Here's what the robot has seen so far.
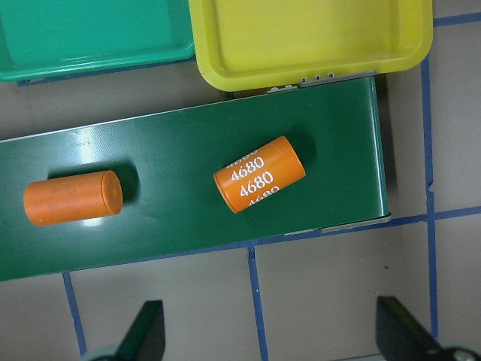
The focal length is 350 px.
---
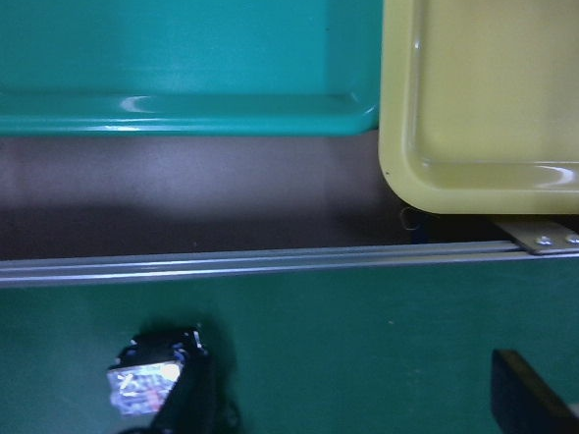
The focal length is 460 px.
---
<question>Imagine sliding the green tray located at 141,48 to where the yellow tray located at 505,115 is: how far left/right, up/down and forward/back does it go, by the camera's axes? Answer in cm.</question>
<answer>right by 20.8, down by 3.5, forward by 1.2</answer>
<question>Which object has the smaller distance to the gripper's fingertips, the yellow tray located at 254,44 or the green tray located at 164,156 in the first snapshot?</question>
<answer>green tray</answer>
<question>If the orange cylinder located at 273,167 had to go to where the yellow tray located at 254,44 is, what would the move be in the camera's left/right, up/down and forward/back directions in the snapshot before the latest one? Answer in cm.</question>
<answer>left by 1.5, up by 14.8, forward by 7.6</answer>
